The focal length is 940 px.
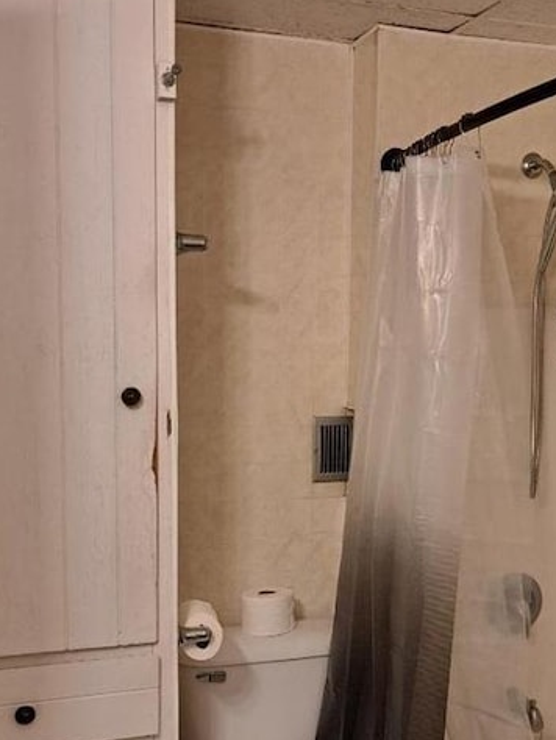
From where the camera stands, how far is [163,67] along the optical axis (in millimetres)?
1765

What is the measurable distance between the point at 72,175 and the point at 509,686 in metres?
1.31

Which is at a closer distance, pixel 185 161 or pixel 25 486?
pixel 25 486

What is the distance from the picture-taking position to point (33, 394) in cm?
172

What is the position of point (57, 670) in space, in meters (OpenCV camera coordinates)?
(-0.42, 0.57, 1.74)

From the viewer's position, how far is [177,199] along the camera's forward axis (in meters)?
2.33

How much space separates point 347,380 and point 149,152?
902 mm

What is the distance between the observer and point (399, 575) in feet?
6.53

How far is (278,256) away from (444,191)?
22.3 inches

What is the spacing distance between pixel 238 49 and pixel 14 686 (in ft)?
5.05

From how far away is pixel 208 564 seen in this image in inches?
92.1

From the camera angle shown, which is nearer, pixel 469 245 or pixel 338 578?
pixel 469 245

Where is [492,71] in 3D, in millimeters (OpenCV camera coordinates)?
(526, -726, 2385)

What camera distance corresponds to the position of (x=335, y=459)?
244 centimetres

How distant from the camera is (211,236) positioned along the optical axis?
2342 mm

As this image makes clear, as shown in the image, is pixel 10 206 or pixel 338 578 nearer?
pixel 10 206

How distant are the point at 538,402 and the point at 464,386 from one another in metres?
0.30

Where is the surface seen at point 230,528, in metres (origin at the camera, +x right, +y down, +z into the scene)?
(-0.12, 0.40, 2.36)

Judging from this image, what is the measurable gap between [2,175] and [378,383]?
2.84 feet

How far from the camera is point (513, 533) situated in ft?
6.23

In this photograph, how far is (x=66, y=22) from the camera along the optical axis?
67.9 inches
